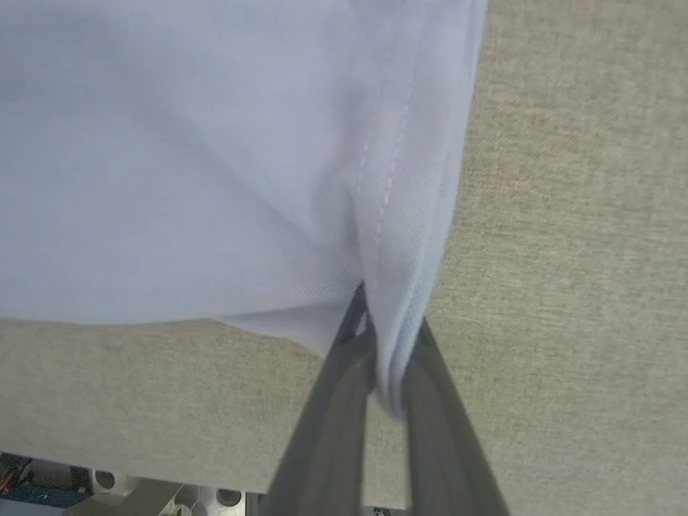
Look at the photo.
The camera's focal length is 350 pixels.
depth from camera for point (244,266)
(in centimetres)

11.1 cm, roughly.

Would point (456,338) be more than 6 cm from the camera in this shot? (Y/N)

Y

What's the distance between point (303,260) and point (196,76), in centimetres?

Just about 5.8 cm.

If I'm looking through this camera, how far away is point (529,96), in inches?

That's 3.6 in.

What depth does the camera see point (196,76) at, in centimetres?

It's roughly 9.7 cm from the lens.

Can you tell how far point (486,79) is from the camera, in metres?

I'd estimate 0.091 m.

